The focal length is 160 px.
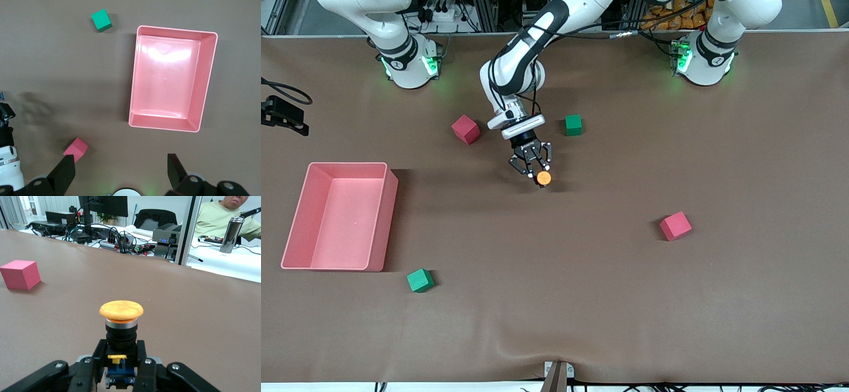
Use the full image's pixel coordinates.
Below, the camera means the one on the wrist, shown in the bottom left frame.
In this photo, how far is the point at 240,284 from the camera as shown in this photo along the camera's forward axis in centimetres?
50.4

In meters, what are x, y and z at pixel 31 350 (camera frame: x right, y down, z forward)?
(-0.164, 0.090, 0.258)

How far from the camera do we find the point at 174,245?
2.225 feet

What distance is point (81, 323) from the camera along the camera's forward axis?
1.048 ft

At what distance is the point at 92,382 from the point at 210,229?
5.024 ft

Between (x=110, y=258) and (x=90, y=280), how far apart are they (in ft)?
0.671

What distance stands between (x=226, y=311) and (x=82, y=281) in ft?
1.291

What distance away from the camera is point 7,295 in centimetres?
39.0

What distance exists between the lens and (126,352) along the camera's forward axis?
0.422 feet

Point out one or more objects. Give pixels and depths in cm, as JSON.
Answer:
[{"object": "button", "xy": [121, 312], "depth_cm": 12.2}]

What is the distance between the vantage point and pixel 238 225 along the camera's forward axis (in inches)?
31.10

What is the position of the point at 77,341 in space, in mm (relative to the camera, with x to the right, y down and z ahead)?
(-96, 81, 278)

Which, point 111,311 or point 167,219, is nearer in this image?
point 111,311

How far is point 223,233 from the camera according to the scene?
129.2 cm

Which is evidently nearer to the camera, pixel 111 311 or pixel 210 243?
pixel 111 311

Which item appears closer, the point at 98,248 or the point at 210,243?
the point at 98,248

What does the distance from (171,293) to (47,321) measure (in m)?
0.311

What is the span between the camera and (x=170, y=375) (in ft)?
0.349
